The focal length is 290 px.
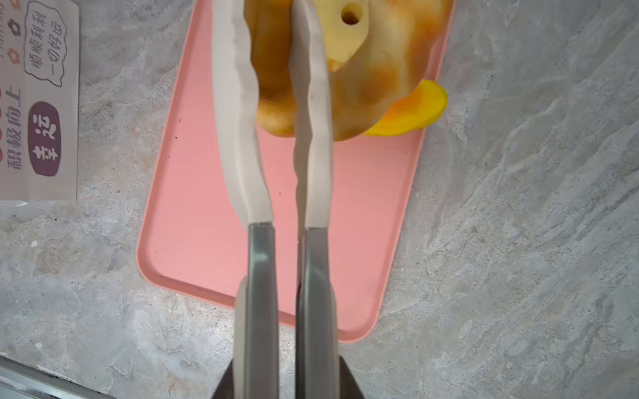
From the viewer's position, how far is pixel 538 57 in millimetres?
338

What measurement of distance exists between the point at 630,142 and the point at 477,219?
0.554 ft

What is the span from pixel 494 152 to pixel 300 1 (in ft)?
0.968

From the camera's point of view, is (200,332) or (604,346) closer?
(200,332)

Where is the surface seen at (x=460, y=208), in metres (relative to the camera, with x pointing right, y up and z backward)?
(0.147, -0.011, -0.327)

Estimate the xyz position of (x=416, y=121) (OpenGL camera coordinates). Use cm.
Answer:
(8.9, 6.8, -28.8)

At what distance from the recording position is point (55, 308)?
0.298 meters

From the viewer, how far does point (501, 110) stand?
0.334 m

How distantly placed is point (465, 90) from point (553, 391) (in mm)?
309

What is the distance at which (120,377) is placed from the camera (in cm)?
29.9

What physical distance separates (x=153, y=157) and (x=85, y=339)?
0.211 m

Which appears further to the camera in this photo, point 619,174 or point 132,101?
point 619,174

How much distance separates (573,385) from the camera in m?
0.327

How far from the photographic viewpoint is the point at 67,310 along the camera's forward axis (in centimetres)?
29.8

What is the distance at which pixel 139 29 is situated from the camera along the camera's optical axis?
31.5 centimetres

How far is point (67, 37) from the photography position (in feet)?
0.966

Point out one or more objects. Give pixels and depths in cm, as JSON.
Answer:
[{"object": "flat pink tray", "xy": [202, 221], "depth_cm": 30.7}]
